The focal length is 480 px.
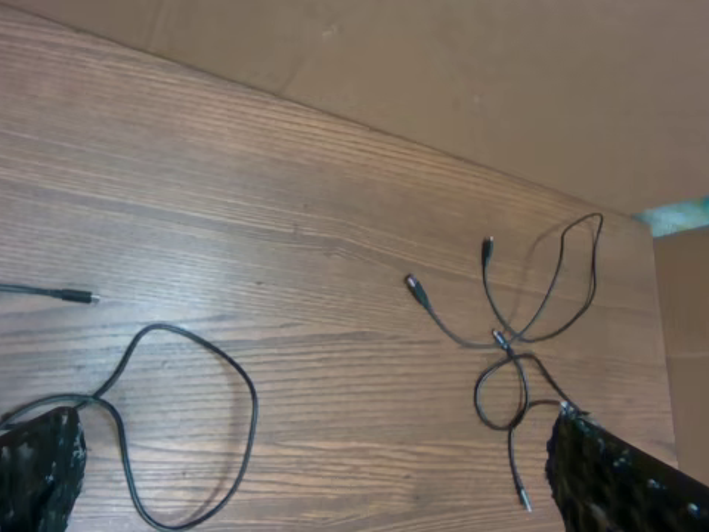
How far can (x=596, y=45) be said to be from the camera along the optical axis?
469mm

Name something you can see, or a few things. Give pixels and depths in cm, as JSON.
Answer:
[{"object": "cardboard wall", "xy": [442, 74], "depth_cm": 51.4}]

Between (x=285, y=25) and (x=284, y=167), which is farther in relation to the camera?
(x=284, y=167)

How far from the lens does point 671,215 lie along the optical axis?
894 mm

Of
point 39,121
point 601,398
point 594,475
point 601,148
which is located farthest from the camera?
point 601,398

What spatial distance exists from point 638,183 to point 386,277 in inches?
17.70

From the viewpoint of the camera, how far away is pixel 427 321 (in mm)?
601

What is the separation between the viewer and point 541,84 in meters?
0.528

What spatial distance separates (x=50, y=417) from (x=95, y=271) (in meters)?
0.378

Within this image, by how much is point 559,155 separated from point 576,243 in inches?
7.14

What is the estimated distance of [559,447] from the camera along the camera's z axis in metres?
0.095

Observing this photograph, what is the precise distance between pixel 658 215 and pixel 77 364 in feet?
3.142

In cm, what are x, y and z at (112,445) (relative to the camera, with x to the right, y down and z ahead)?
(-20.7, 15.4, 39.6)

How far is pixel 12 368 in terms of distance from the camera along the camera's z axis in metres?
0.369

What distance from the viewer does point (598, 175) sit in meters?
0.728

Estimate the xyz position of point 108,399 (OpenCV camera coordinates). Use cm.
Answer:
(-21.3, 11.6, 40.1)

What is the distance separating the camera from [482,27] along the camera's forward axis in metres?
0.449

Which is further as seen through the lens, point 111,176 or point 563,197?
point 563,197
